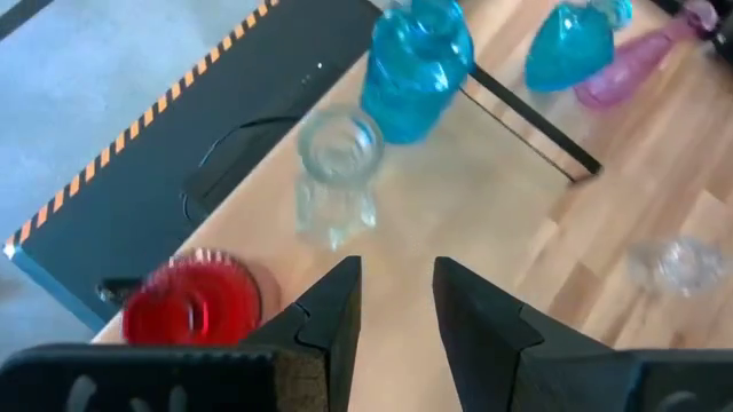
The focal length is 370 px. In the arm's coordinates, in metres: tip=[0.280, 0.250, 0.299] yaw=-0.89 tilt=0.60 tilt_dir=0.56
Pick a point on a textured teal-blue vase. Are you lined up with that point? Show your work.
Textured teal-blue vase: at (570, 50)
Spot straight below the gripper: (365, 290)
Error right in the image ~ 0.228 m
Error up in the image ~ 0.259 m
Image right, in the arm's axes = (cos(yaw), sin(yaw)) = (cos(-0.89), sin(-0.89)) = (0.629, -0.777)
Image up, in the arm's axes = (-sin(yaw), cos(yaw)) = (0.777, 0.629)
Move = error right * image right + error up * image up = 0.228 * (0.629, -0.777) + 0.259 * (0.777, 0.629) = (0.345, -0.014) m
New position = tip + move = (0.280, 0.250) + (0.345, -0.014) = (0.625, 0.236) m
Distance to move = sqrt(0.345**2 + (-0.014)**2) = 0.345 m
Lined up (within 0.02 m)? 0.345 >= 0.02, so no
